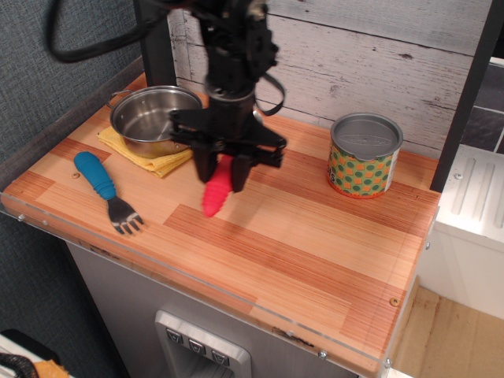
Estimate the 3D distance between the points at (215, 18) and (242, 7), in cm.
2.3
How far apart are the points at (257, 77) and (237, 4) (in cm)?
7.6
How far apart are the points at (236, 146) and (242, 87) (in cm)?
6.9
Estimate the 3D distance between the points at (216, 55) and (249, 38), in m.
0.04
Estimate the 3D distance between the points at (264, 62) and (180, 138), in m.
0.11
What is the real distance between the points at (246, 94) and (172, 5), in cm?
12.4
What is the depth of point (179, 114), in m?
0.41
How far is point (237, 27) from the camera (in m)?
0.30
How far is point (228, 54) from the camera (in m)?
0.34
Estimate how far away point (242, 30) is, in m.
0.30
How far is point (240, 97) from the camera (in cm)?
35.8
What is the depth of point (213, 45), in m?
0.34
